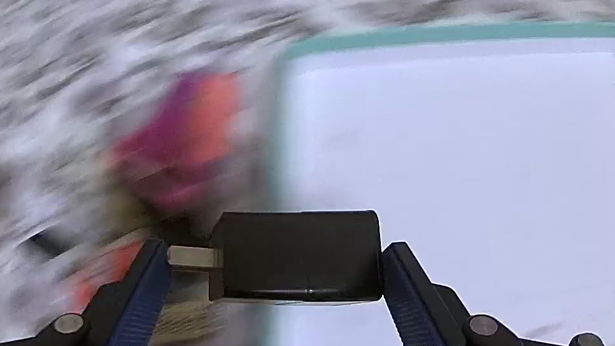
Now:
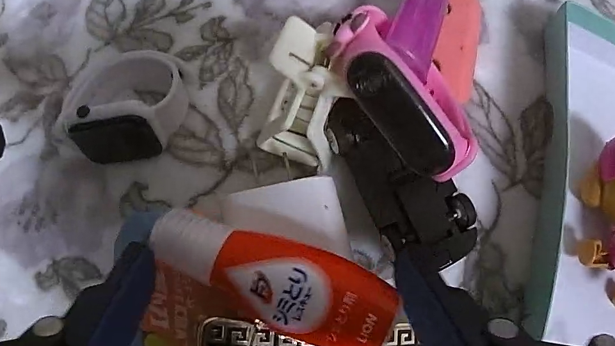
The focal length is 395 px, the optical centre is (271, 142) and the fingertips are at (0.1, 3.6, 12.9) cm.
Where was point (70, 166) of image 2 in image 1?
[31, 269]
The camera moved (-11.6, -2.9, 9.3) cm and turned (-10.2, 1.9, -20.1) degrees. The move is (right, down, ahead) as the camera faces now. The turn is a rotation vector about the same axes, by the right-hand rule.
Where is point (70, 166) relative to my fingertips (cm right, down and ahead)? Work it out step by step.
In image 1: (31, 269)
Lens distortion: too large to triangulate
Depth by eye: about 16.6 cm
Right of the camera: about -9.3 cm
Down from the camera: about 1.1 cm
From the fingertips = (right, down, depth) - fingertips = (-9.3, 1.1, 16.6) - (0.1, 3.6, 12.9) = (-9.4, -2.5, 3.7) cm
Would the fingertips close on that exact spot? no
